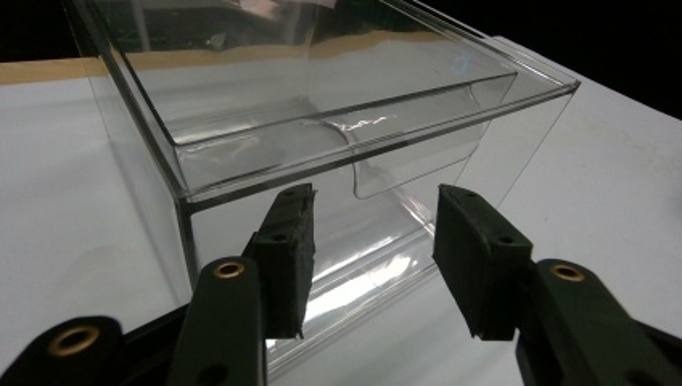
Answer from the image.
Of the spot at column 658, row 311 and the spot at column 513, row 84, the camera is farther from the spot at column 658, row 311.
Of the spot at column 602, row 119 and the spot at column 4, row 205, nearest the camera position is the spot at column 4, row 205.
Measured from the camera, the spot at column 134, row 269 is 0.170 m away.
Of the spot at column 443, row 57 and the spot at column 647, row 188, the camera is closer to the spot at column 443, row 57.
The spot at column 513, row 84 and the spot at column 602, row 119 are 0.350 m apart.
